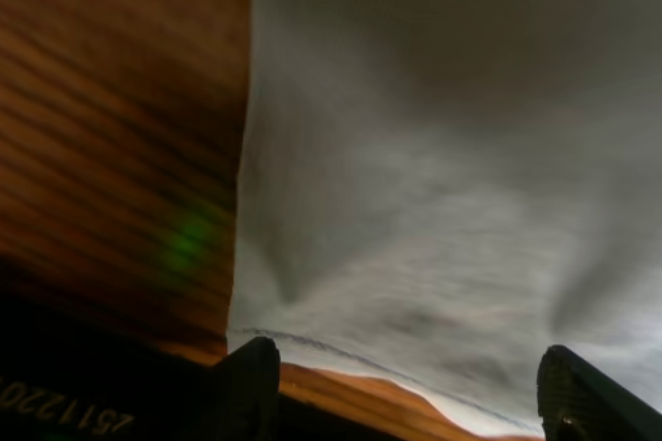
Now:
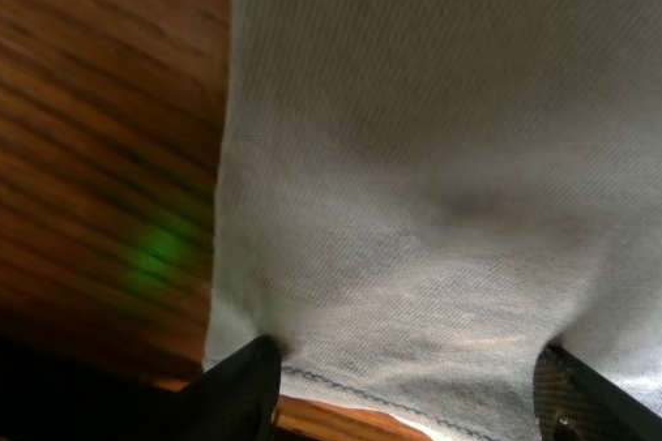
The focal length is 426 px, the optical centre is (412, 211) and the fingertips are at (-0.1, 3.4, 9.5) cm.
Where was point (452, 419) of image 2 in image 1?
[445, 389]
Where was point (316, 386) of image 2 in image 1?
[325, 355]
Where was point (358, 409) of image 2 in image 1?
[363, 377]
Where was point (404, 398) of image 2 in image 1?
[403, 367]
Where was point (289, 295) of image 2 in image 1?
[301, 269]
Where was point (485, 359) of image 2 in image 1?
[476, 332]
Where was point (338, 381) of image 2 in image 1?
[344, 350]
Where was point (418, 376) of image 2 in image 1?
[419, 349]
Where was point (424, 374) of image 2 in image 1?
[425, 348]
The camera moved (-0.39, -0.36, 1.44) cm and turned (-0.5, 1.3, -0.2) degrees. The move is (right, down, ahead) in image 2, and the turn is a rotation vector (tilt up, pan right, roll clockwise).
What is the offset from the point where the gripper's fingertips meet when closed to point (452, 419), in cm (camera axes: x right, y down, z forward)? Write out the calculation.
In image 1: (445, 389)
Lens distortion: small
Corrected for the turn = (445, 389) rotated by (0.5, -1.3, 0.2) degrees = (435, 384)
Shift in y = 384 - 419 = -35 px
Pixels from centre = 384 - 211 = 173 px
Depth = (focal length * move down - pixels from centre * move ahead) / shift = (426 * (-0.36) - 173 * 1.44) / (-35) = (-153.36 - 249.12) / (-35) = -402.48 / (-35) = 11.5 cm
Right of the camera = (x - centre x) * depth / focal length = (452 - 412) * 11.5 / 426 = 1.1 cm
Down from the camera = (y - centre y) * depth / focal length = (419 - 211) * 11.5 / 426 = 5.6 cm
Offset = (right, down, depth) - fingertips = (1.1, 5.6, 11.5) - (-0.1, 3.4, 9.5) = (1.2, 2.2, 2.0) cm
Would closing now pinch that exact spot? no
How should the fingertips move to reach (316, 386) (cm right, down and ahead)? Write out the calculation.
In image 1: (325, 355)
Lens distortion: small
Corrected for the turn = (325, 355) rotated by (0.5, -1.3, 0.2) degrees = (315, 351)
Shift in y = 351 - 386 = -35 px
Pixels from centre = 351 - 211 = 140 px
Depth = (focal length * move down - pixels from centre * move ahead) / shift = (426 * (-0.36) - 140 * 1.44) / (-35) = (-153.36 - 201.6) / (-35) = -354.96 / (-35) = 10.1 cm
Right of the camera = (x - centre x) * depth / focal length = (316 - 412) * 10.1 / 426 = -2.3 cm
Down from the camera = (y - centre y) * depth / focal length = (386 - 211) * 10.1 / 426 = 4.1 cm
Offset = (right, down, depth) - fingertips = (-2.3, 4.1, 10.1) - (-0.1, 3.4, 9.5) = (-2.2, 0.7, 0.6) cm
Would closing now pinch that exact spot? maybe
